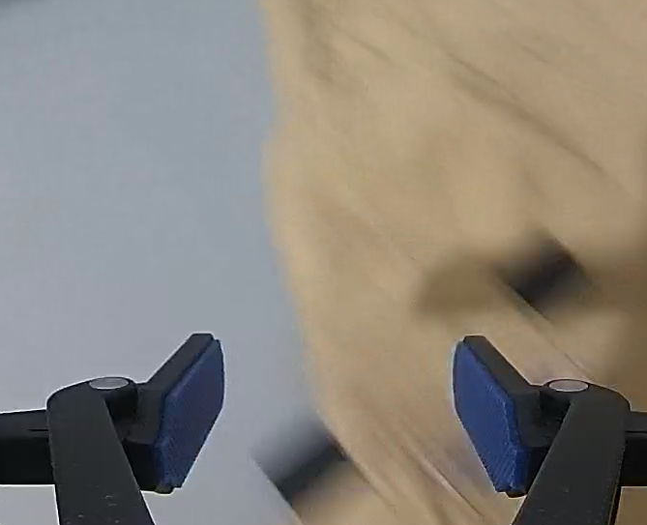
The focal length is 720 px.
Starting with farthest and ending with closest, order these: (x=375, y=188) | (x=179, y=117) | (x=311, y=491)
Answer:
(x=179, y=117) > (x=375, y=188) > (x=311, y=491)

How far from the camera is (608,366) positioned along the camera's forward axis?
24.3cm

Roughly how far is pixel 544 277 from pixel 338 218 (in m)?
0.089

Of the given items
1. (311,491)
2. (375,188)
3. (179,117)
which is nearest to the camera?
(311,491)

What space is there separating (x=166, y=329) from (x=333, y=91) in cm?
13.8

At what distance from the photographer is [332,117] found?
1.090 ft

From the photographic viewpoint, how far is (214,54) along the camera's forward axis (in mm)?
381

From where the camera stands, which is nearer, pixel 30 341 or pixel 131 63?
pixel 30 341

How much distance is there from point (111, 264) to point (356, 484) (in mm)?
155

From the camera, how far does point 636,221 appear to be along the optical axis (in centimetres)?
27.0

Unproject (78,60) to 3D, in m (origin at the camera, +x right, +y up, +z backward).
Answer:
(-0.149, 0.120, -0.406)

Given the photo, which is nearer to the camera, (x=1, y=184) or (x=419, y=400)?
(x=419, y=400)

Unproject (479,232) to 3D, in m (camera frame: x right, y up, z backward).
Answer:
(0.063, 0.012, -0.286)

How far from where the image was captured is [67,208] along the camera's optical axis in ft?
1.137

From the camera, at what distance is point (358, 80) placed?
340mm

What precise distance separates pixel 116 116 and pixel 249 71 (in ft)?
0.250

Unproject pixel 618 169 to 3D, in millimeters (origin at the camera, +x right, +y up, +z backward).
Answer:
(125, 38, -284)

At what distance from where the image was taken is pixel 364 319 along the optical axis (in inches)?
10.94

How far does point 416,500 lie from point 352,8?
0.847 feet

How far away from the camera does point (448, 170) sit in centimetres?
30.3

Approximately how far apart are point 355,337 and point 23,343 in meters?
0.155

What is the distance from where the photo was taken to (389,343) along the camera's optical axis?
0.885 ft

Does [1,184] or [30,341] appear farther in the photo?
[1,184]
